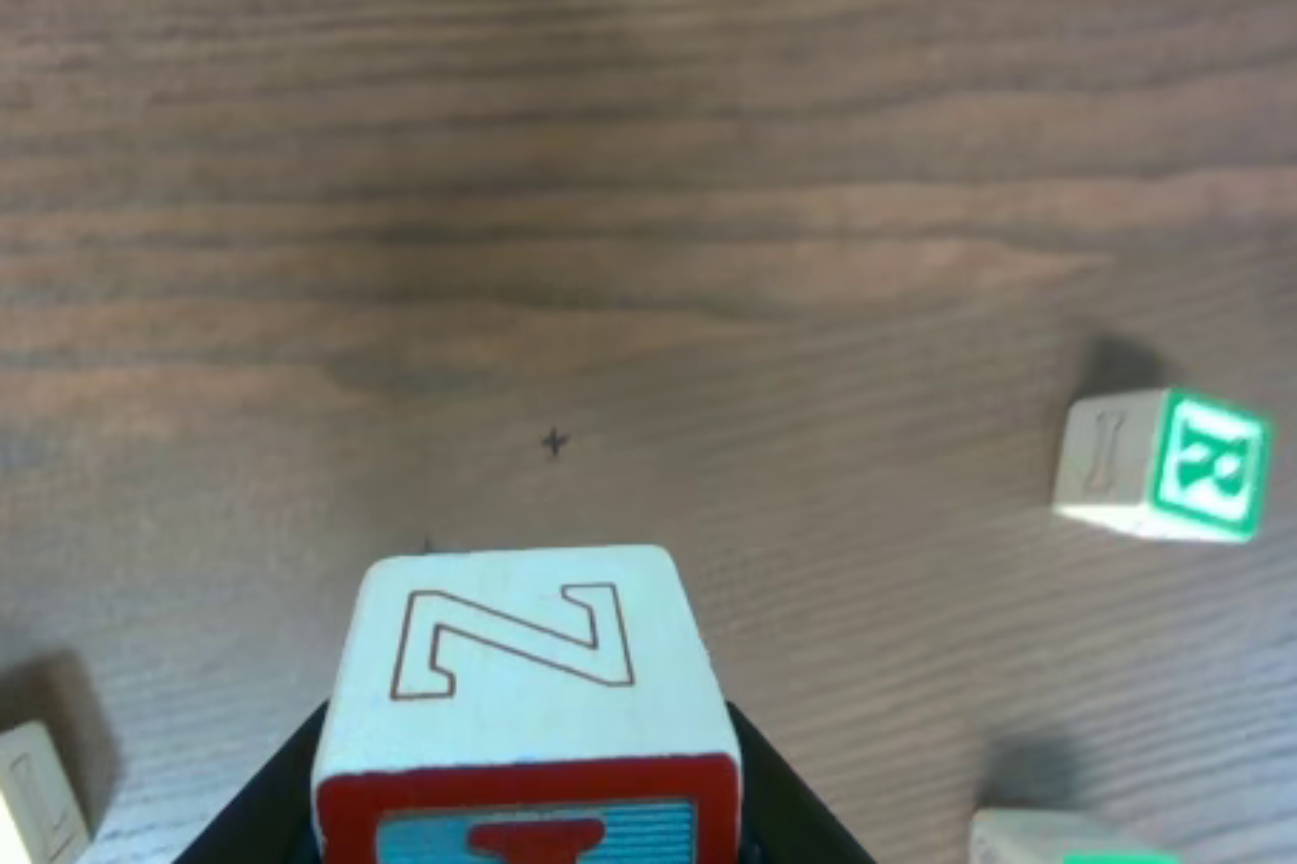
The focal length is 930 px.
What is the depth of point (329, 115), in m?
0.216
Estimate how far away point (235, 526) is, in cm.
20.4
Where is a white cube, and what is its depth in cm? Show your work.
Location: (1164, 451)
Opposite edges: (1153, 538), (1174, 389)
Size in pixels = √((1174 - 1153)² + (538 - 389)²) = 150 px
True size ≈ 3.6 cm
Distance = focal length × true size / size in pixels = 930 × 3.6 / 150 = 22.3 cm
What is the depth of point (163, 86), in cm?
21.0
